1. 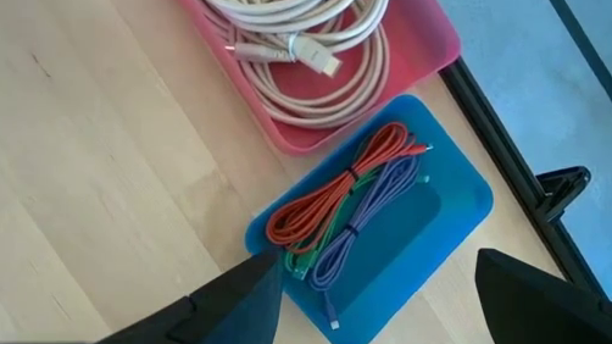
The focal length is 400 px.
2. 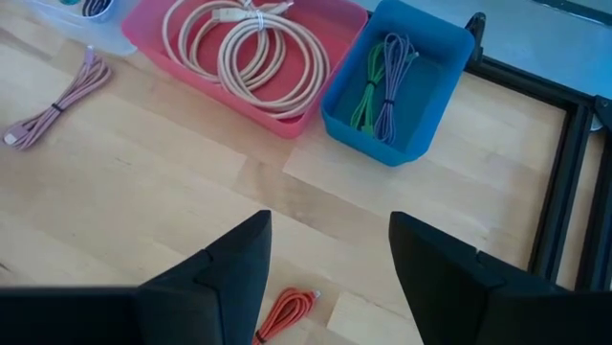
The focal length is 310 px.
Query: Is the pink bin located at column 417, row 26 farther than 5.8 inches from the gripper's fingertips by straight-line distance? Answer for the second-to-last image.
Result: Yes.
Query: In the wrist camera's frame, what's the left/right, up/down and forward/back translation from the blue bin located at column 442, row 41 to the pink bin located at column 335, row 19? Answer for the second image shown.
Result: Left 5.4 inches; up 1.7 inches; forward 1.2 inches.
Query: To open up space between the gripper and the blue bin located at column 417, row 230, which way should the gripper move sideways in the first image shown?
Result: Left.
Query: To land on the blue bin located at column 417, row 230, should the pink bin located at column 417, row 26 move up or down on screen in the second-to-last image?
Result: Down.
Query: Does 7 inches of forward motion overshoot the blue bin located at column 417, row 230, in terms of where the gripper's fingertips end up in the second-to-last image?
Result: No.
